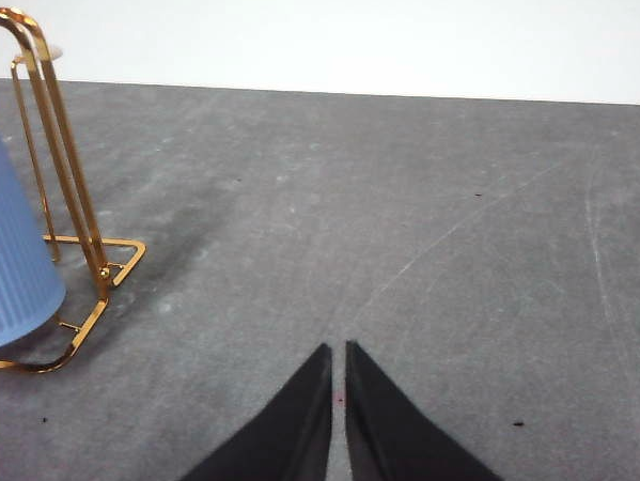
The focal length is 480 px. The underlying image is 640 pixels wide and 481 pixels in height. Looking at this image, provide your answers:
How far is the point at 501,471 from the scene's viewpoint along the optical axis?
21.6 centimetres

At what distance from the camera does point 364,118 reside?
613mm

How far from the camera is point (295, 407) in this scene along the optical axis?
0.290ft

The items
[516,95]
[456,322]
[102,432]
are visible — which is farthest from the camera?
[516,95]

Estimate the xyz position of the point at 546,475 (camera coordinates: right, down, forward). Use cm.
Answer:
(10.2, 10.6, 21.5)

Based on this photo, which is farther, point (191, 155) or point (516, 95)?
point (516, 95)

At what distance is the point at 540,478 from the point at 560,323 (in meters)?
0.112

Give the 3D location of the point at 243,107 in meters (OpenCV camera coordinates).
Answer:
(-0.102, -0.178, 0.648)

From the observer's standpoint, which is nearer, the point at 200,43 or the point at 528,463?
the point at 528,463

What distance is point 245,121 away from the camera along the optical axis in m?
0.605

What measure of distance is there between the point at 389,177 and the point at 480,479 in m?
0.417

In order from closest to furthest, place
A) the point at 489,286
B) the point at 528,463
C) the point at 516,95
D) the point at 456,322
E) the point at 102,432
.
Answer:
the point at 528,463
the point at 102,432
the point at 456,322
the point at 489,286
the point at 516,95

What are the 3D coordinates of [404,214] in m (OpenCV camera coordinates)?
(0.073, -0.023, 0.411)

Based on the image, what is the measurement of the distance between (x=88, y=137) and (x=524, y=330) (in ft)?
1.659

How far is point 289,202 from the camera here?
0.431m

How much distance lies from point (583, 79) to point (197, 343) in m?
0.619

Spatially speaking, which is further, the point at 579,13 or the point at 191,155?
the point at 579,13

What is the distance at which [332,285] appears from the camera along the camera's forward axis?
33.2cm

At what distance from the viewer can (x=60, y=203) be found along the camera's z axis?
43.4cm

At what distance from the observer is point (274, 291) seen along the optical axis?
32.9 centimetres

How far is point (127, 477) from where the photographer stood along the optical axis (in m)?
0.221

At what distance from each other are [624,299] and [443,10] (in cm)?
46.3

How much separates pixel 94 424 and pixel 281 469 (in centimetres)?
21.2
